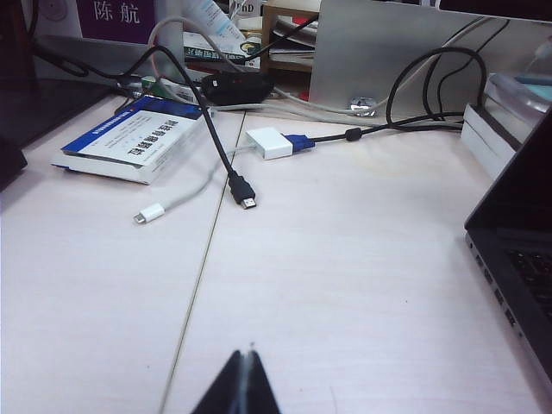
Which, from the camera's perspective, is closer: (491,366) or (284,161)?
(491,366)

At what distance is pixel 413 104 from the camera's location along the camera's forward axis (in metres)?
0.62

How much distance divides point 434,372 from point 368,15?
1.594 feet

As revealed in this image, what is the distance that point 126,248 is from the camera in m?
0.32

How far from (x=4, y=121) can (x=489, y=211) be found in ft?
1.79

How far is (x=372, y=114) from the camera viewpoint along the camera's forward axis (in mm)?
627

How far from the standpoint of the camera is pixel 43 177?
1.312 ft

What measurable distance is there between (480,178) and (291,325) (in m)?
0.34

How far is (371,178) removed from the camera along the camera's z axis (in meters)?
0.46

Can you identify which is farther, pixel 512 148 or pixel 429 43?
pixel 429 43

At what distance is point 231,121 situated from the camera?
0.57 metres

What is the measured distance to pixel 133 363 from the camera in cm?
23.8

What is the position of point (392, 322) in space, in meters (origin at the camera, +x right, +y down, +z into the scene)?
(0.078, 0.082, 0.283)

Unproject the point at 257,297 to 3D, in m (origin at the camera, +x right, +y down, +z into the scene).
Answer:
(-0.019, 0.067, 0.290)

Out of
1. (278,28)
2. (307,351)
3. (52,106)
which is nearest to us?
(307,351)

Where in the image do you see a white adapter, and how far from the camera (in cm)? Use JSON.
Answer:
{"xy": [269, 142], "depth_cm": 48.4}

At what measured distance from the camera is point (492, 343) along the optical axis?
0.28m

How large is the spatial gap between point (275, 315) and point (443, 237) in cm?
19.2
